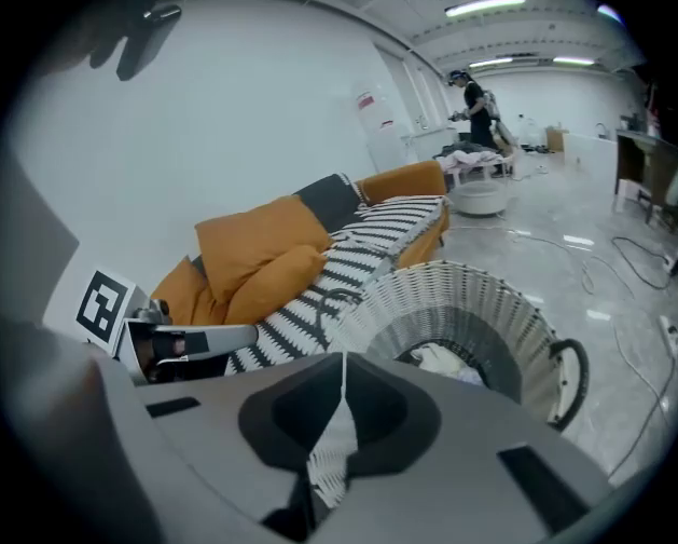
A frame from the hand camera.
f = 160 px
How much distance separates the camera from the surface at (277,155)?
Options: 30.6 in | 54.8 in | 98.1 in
30.6 in
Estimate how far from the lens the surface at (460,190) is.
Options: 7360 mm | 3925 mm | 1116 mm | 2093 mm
1116 mm
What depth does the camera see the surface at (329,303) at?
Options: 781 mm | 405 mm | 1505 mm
405 mm
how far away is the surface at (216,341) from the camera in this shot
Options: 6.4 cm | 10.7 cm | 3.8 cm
10.7 cm
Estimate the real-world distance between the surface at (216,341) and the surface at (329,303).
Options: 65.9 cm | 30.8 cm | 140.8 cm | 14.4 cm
30.8 cm
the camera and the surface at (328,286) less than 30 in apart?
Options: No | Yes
Yes
